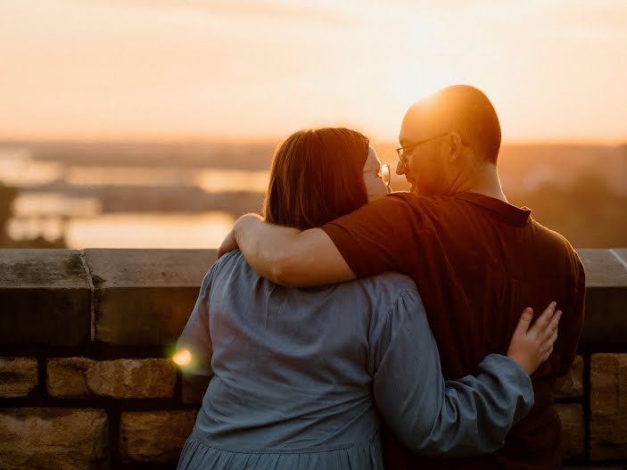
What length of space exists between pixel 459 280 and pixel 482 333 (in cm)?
16

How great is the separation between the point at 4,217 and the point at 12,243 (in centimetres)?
540

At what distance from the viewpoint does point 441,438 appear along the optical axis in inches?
92.8

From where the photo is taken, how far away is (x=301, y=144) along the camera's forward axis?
8.05 feet

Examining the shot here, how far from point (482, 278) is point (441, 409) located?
1.14 feet

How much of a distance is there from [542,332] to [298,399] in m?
0.66

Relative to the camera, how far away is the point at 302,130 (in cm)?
248

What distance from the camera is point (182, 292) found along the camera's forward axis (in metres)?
3.13

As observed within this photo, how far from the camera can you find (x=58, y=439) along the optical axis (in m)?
3.11

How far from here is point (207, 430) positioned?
2.52 m

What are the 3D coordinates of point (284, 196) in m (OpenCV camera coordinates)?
(-0.07, -0.10, 2.49)

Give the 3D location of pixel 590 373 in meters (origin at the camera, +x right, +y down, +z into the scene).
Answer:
(0.95, 0.48, 3.36)

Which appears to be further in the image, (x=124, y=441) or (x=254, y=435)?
(x=124, y=441)

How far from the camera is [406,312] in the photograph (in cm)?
235

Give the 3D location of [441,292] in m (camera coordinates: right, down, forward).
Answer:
(0.32, 0.14, 2.41)

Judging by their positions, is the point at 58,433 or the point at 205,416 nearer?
the point at 205,416

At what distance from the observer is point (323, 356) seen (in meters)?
2.34

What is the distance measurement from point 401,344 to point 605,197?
2587 inches

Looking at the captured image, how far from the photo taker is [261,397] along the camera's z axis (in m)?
2.41

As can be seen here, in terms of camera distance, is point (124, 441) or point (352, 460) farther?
point (124, 441)

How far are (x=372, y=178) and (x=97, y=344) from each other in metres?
1.15
